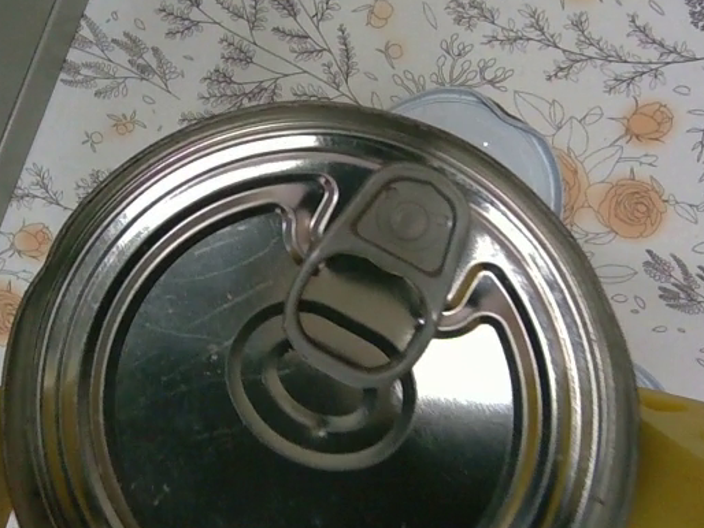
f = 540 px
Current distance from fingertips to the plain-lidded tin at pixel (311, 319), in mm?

23 millimeters.

